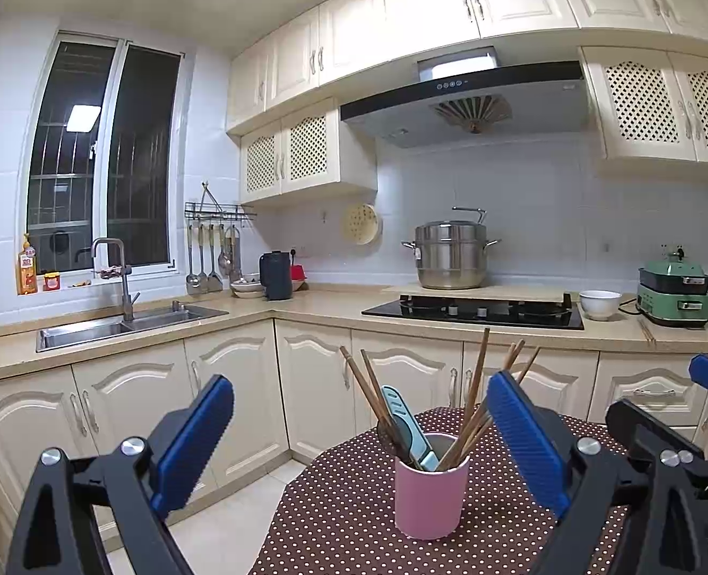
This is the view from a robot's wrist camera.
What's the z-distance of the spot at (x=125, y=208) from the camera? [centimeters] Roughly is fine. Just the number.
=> 137
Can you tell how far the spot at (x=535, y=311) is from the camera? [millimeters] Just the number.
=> 1012
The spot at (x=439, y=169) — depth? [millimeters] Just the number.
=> 1477
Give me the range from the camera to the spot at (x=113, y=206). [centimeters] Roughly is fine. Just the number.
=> 131
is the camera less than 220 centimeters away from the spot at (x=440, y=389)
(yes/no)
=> Yes.
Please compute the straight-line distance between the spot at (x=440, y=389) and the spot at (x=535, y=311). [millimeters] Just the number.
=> 423
